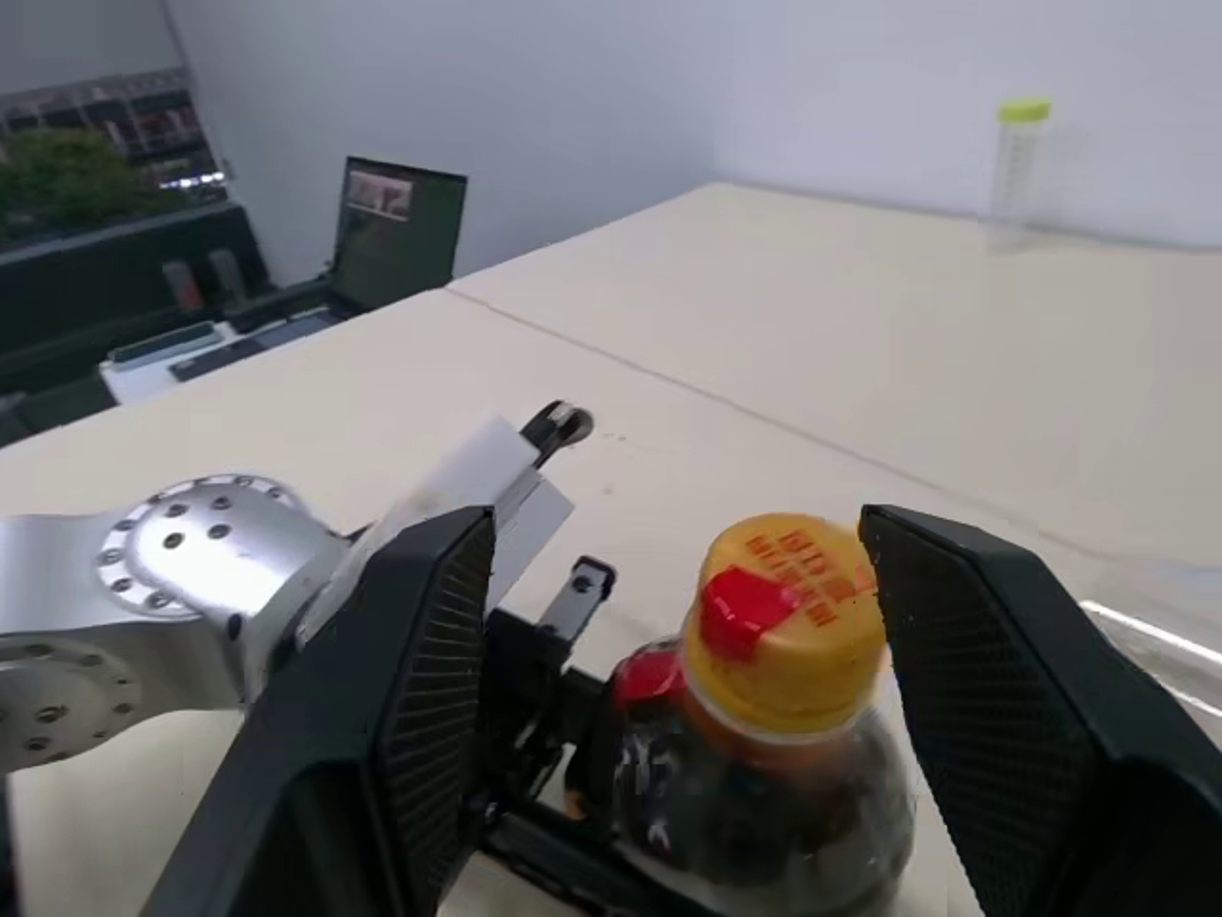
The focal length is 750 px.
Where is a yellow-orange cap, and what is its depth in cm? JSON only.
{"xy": [783, 631], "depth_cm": 10.3}
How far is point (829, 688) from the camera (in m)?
0.105
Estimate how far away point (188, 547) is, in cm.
19.7
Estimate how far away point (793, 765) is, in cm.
12.4
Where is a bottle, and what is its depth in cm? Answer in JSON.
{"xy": [757, 782], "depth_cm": 12.6}
